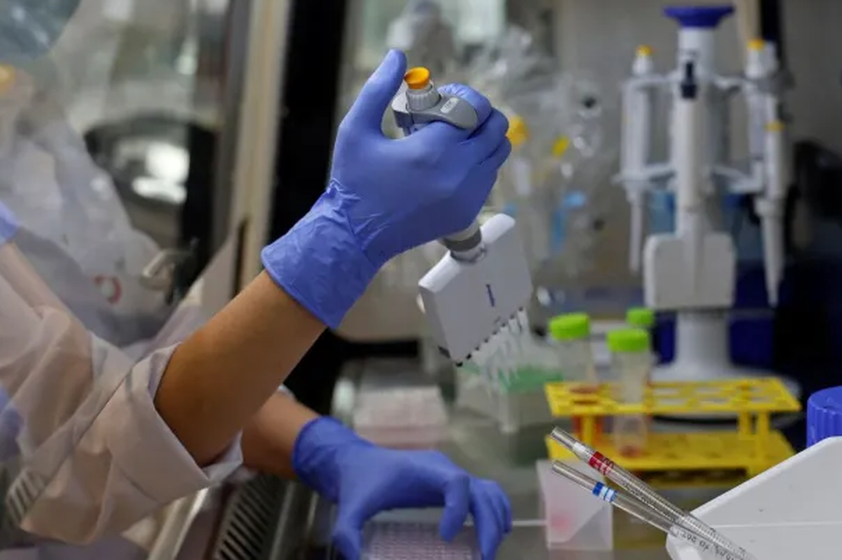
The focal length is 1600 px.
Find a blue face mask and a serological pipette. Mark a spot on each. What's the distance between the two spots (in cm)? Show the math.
Blue face mask: pixel (11, 2), depth ≈ 112.3 cm
Serological pipette: pixel (644, 513), depth ≈ 107.1 cm
Difference across the image ≈ 55.9 cm
Depth difference = 112.3 - 107.1 = 5.2 cm
Total distance = √(difference across the image² + depth difference²) = √(55.9² + 5.2²) = 56.1 cm
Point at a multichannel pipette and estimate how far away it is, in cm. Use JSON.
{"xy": [471, 255], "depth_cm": 107.7}
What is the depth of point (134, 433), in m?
1.051
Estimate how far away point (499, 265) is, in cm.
109.7
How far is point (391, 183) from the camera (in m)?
1.016
